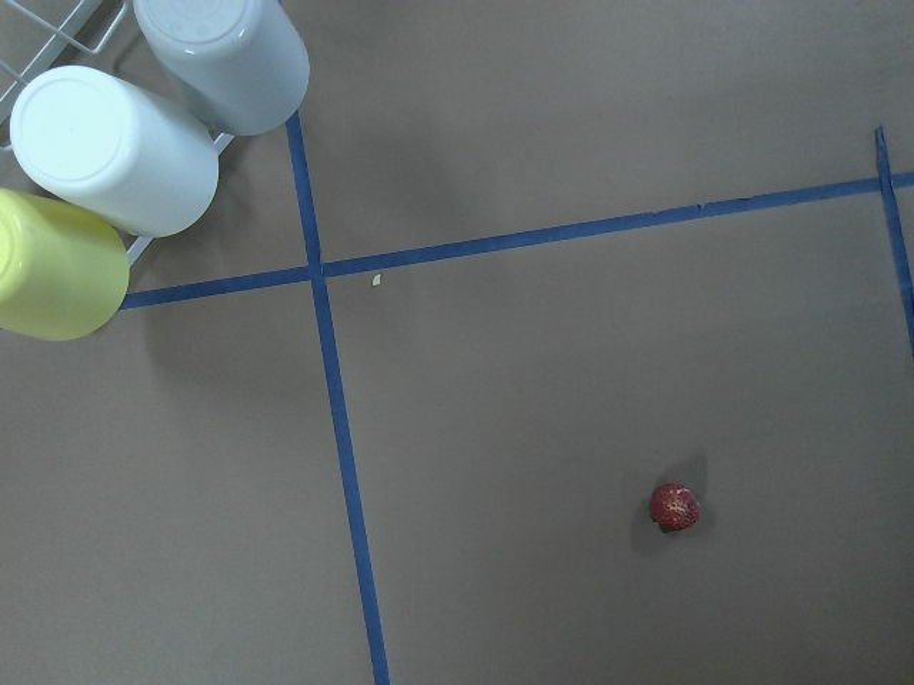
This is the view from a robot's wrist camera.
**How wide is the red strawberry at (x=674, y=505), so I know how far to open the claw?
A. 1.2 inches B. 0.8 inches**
A.

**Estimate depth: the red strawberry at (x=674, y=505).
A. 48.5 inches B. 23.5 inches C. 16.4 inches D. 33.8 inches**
C.

